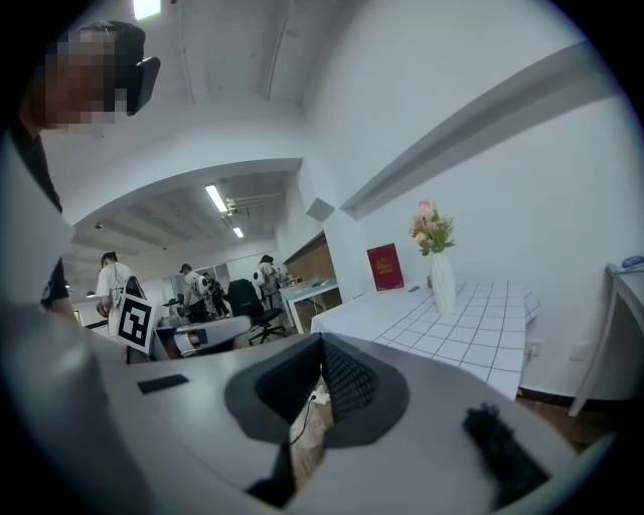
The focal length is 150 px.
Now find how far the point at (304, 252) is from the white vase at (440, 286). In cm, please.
around 306.6 centimetres
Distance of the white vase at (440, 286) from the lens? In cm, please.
around 40.8 centimetres
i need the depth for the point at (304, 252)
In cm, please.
around 335.5 centimetres
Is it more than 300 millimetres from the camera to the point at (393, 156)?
yes
